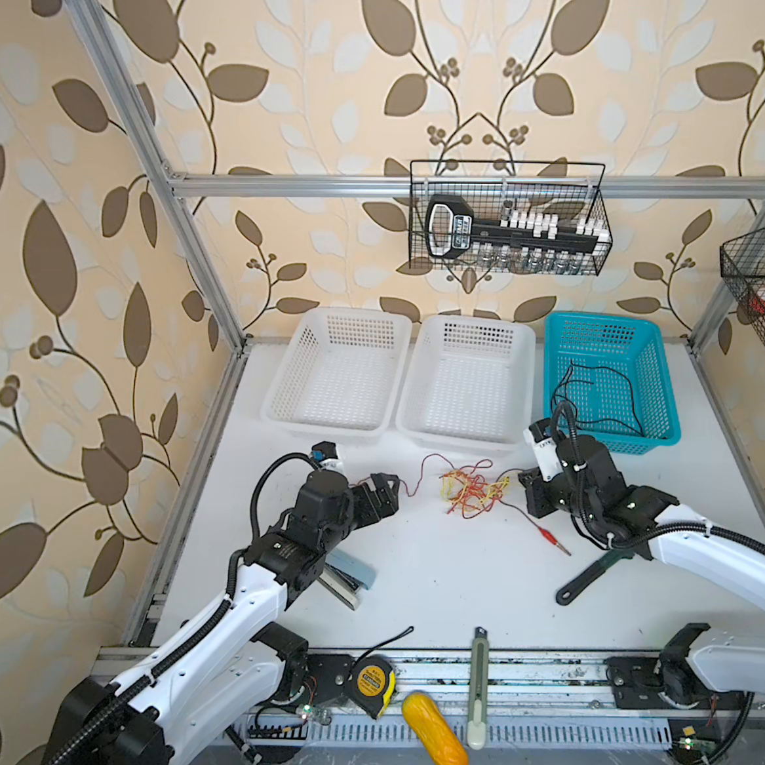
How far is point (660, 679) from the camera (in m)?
0.74
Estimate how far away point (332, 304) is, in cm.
117.7
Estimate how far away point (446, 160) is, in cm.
91.0
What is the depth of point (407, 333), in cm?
111.1
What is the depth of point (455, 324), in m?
1.14
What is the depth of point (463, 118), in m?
0.85
